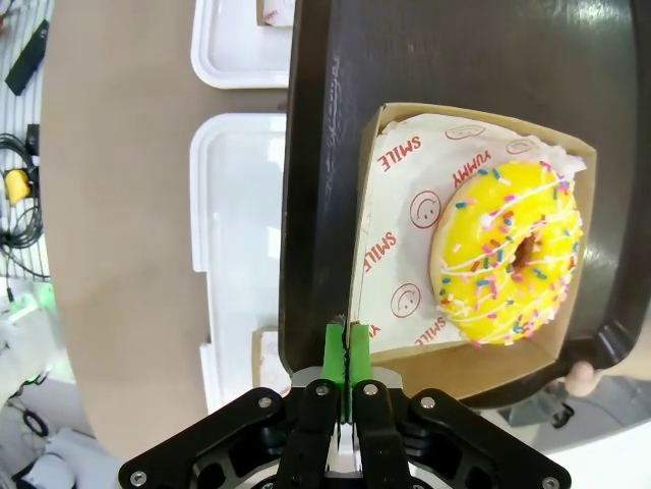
Operator: For the yellow sprinkled donut located at column 478, row 280 and pixel column 272, row 333, which is farther from the camera?
a) the yellow sprinkled donut located at column 478, row 280
b) pixel column 272, row 333
Robot: b)
Operator: which is deeper pixel column 441, row 401 or pixel column 199, row 372
a) pixel column 441, row 401
b) pixel column 199, row 372
Robot: b)
Operator: Compute the depth of pixel column 534, row 320 in camera coordinates.
a) 15.9 cm
b) 24.7 cm
Robot: a)
Operator: Give me the depth of pixel column 116, row 120.
a) 18.6 cm
b) 38.9 cm
Robot: b)
Operator: What's the camera depth reading for pixel column 270, row 403?
a) 15.8 cm
b) 9.9 cm
Robot: b)
Operator: I want to know how far pixel column 617, row 450 is from the camera.
a) 10.4 cm
b) 59.4 cm
c) 18.6 cm
d) 33.2 cm
Robot: b)
Operator: How far does the yellow sprinkled donut located at column 478, row 280 sit from pixel column 270, row 403?
a) 14.4 cm
b) 9.7 cm
Robot: b)
